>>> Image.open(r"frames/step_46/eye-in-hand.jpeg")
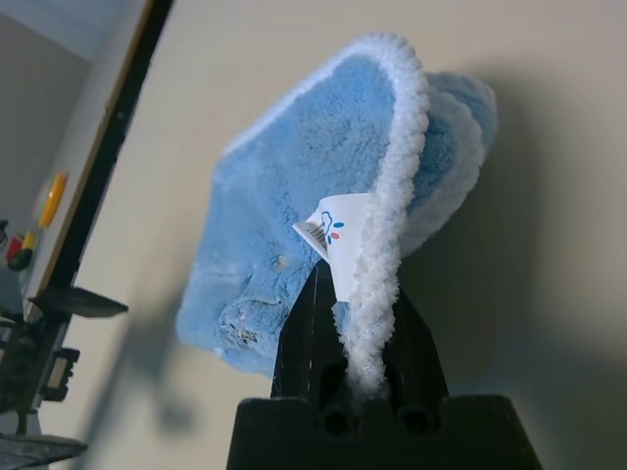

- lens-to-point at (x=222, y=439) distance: 198 mm
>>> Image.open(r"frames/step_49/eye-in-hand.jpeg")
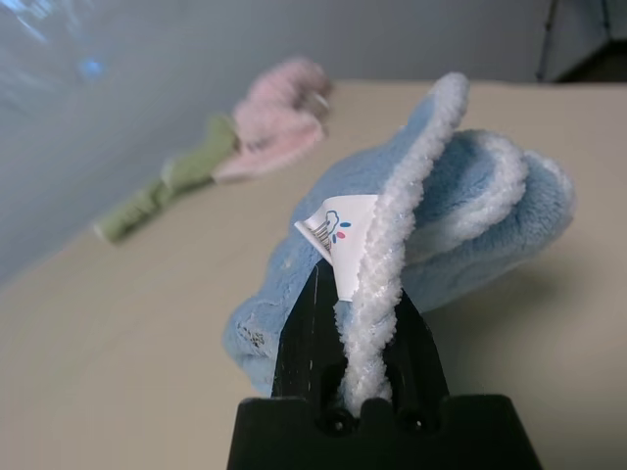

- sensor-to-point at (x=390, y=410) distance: 66 mm
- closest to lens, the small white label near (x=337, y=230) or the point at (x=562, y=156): the small white label near (x=337, y=230)
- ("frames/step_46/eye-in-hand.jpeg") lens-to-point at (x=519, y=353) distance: 109 mm
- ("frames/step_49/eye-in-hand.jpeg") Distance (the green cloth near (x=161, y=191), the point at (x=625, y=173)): 602 mm
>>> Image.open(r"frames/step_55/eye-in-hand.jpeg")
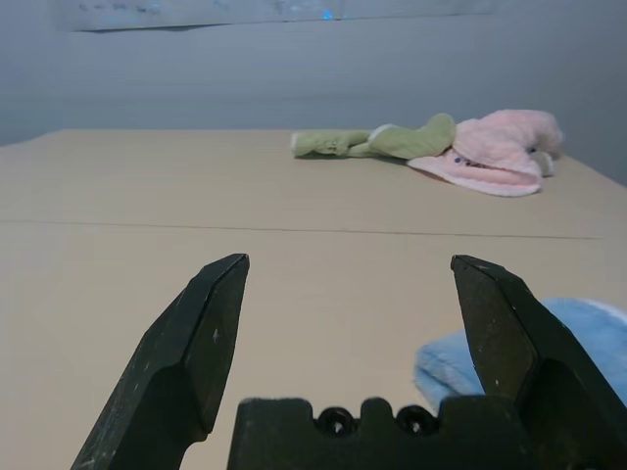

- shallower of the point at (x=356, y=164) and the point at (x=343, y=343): the point at (x=343, y=343)
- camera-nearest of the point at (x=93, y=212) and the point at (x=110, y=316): the point at (x=110, y=316)
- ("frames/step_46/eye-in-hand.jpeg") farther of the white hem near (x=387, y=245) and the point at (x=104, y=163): the point at (x=104, y=163)
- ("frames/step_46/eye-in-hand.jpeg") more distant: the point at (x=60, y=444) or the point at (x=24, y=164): the point at (x=24, y=164)
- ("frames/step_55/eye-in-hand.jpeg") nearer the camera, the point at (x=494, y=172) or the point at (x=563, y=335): the point at (x=563, y=335)
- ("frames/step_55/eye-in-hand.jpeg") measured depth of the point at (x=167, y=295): 314 mm
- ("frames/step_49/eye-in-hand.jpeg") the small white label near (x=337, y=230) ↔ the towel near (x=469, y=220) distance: 37 mm
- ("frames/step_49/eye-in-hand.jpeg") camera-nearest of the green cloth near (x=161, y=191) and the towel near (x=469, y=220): the towel
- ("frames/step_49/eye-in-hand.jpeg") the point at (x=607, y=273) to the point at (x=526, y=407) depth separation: 27 mm
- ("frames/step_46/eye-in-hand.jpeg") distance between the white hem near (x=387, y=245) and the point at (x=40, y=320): 251 mm
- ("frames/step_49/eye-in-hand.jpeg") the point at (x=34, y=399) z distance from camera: 367 mm
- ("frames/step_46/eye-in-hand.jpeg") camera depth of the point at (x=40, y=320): 245 mm
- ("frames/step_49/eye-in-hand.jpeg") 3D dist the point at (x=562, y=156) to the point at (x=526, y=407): 190 mm
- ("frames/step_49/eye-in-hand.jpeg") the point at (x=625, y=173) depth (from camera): 229 mm
